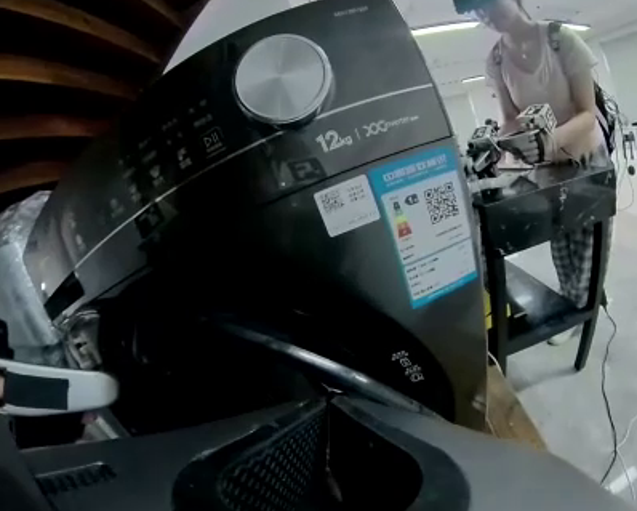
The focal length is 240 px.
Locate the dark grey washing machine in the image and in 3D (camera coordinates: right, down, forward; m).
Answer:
[284, 210], at (-0.024, -0.032, 0.169)

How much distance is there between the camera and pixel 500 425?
1.557 feet

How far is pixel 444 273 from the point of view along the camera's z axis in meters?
0.18

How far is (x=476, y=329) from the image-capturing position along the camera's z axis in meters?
0.19

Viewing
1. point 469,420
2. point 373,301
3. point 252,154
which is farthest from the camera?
point 469,420

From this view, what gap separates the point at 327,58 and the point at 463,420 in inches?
15.22

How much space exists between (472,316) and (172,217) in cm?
26.7

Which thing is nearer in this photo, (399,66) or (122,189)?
(399,66)

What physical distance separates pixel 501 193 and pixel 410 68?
58.8cm

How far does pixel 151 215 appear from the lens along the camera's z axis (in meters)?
0.18

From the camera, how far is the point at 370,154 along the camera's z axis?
15.7 cm

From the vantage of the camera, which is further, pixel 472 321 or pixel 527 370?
pixel 527 370

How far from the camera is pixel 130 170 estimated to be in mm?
170

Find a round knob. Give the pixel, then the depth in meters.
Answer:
(280, 80), 0.136 meters

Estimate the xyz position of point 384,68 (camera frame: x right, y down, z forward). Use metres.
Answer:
(0.044, -0.129, 0.142)

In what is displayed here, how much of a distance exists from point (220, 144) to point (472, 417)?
38.7 cm

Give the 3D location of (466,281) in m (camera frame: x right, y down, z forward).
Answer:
(0.122, 0.019, 0.178)

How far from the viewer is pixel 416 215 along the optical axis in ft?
0.54

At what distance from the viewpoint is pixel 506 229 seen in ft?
1.72
